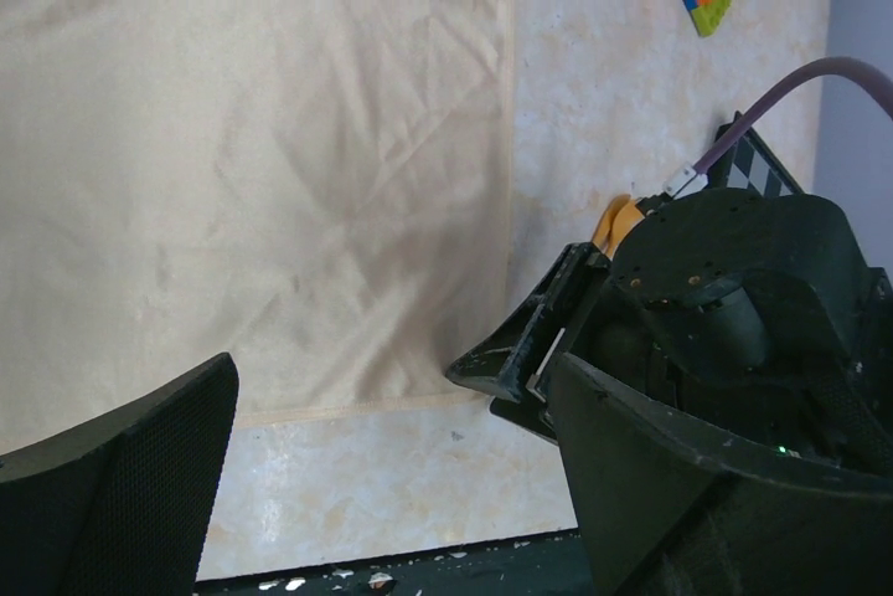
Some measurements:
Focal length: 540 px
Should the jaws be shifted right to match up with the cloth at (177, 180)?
no
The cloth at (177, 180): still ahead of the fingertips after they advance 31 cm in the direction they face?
no
